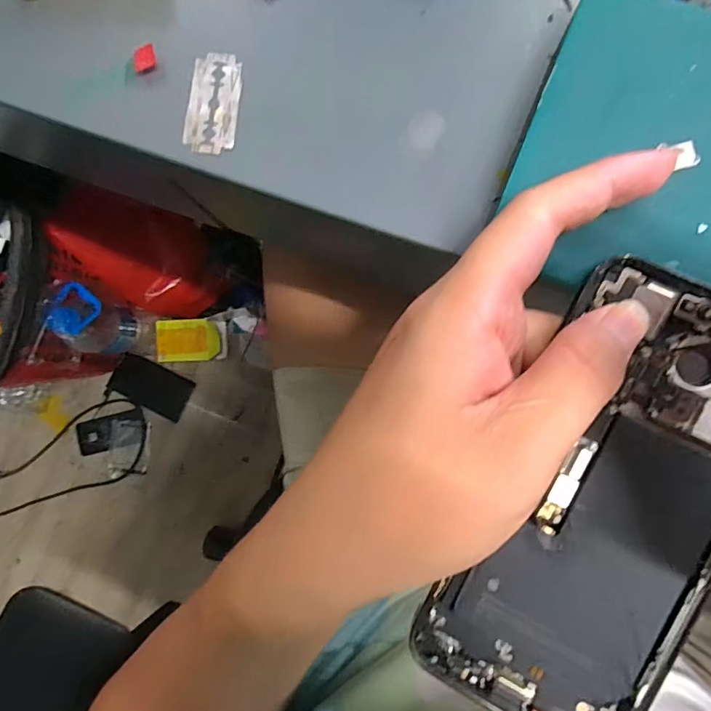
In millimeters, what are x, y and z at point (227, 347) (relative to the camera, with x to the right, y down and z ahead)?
(-254, -15, 936)

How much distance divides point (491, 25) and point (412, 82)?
38 mm

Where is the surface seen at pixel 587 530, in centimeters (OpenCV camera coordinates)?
(7.9, 5.9, 16.0)

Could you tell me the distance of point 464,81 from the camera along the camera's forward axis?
190 mm

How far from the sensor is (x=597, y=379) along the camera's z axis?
0.438 feet

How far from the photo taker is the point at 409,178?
0.189 meters

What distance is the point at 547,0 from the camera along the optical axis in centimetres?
18.7

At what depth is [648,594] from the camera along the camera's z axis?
0.515 ft

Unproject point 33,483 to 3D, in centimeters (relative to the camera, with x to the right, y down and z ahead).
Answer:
(-64.9, 25.8, 95.0)

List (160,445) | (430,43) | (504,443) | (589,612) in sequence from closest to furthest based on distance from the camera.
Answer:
(504,443) → (589,612) → (430,43) → (160,445)

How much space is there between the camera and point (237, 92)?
0.646 ft

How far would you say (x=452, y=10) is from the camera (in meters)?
0.191

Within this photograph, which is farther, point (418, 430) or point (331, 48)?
point (331, 48)

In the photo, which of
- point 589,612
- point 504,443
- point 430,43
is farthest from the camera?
point 430,43

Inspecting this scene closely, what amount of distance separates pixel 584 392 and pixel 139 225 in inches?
30.74

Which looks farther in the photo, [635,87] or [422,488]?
[635,87]

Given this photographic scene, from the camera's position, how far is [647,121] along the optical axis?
0.169 m

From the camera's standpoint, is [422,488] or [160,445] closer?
[422,488]

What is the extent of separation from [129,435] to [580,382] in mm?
974

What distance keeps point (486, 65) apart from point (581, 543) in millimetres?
185

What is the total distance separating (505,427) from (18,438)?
1.125 metres

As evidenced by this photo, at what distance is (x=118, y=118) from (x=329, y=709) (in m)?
0.299

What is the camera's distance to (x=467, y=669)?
0.166 meters
